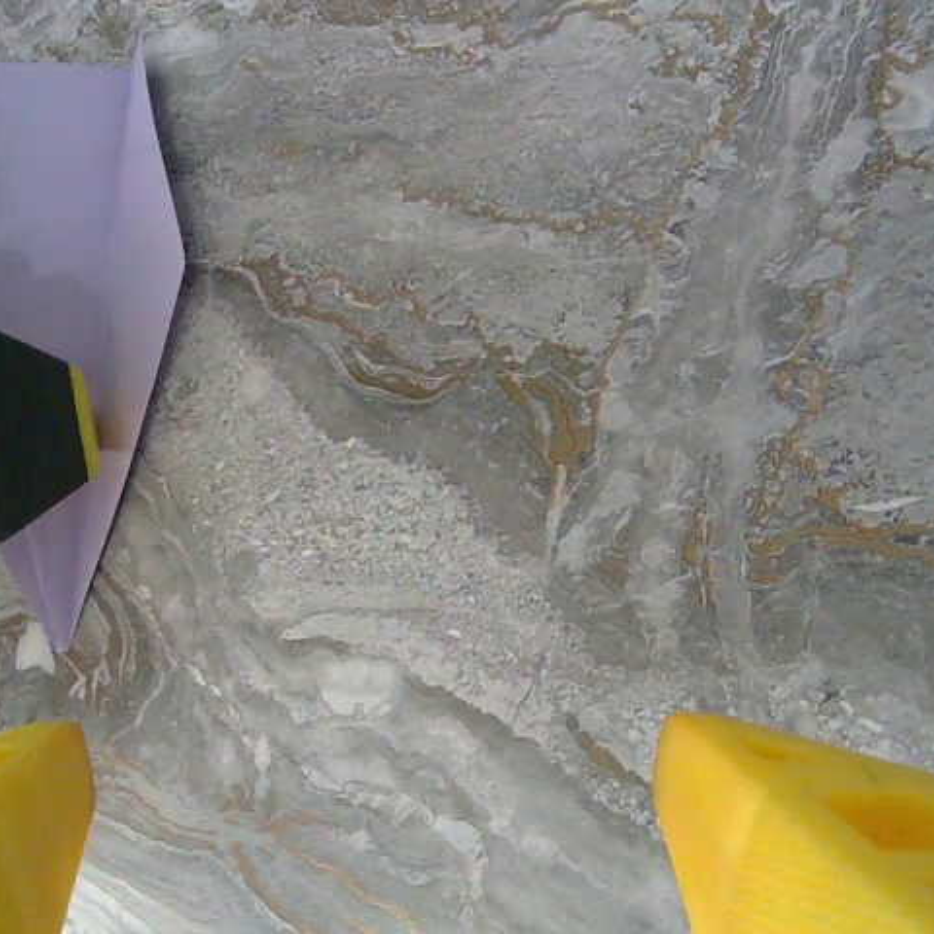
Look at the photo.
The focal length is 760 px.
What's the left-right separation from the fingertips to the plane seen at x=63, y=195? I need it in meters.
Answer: left: 0.114 meters
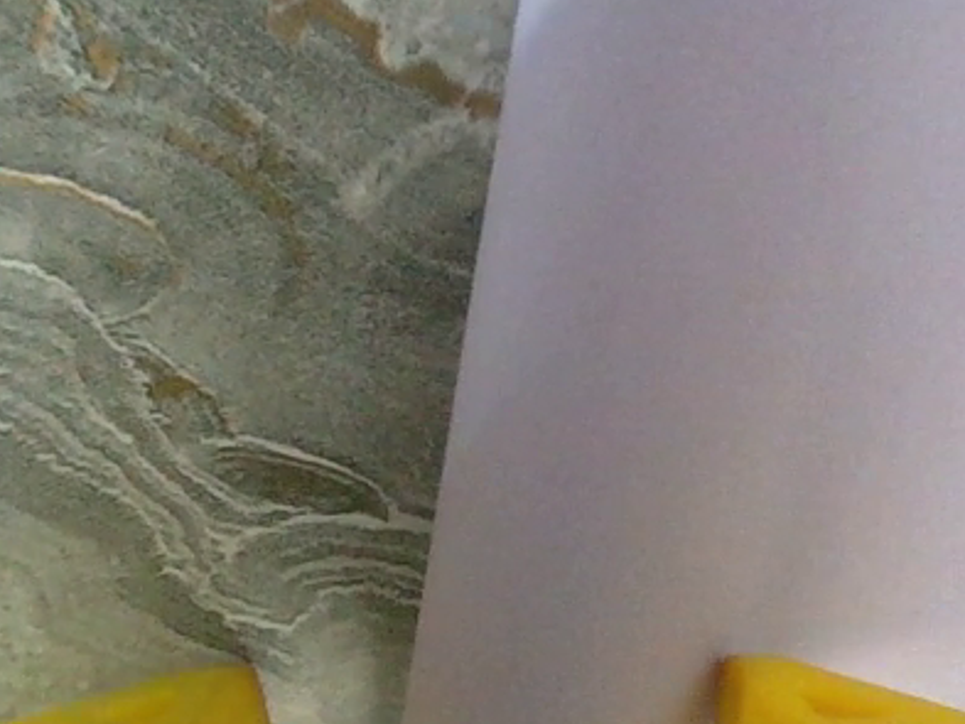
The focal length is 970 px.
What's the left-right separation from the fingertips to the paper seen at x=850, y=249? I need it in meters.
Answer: right: 0.032 meters
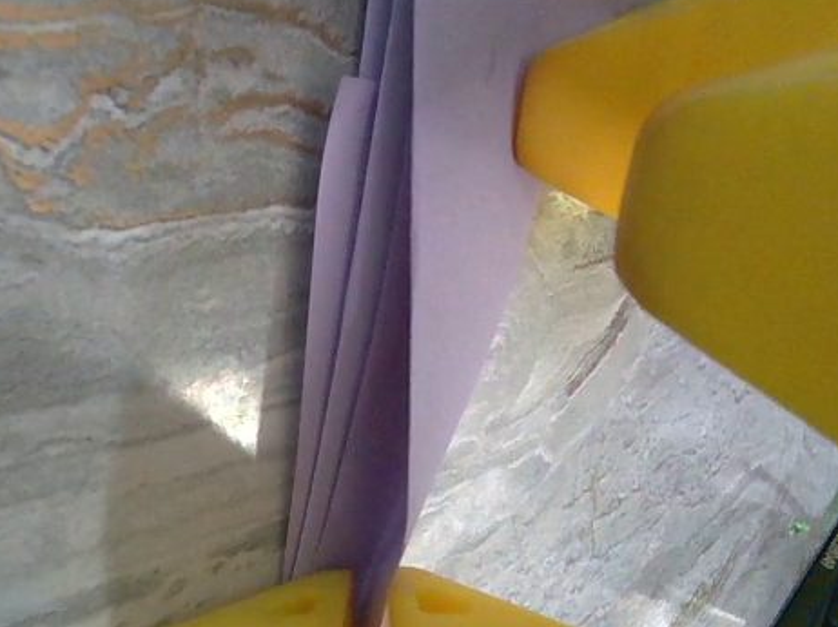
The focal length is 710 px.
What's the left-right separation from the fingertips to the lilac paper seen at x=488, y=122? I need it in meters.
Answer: right: 0.016 meters
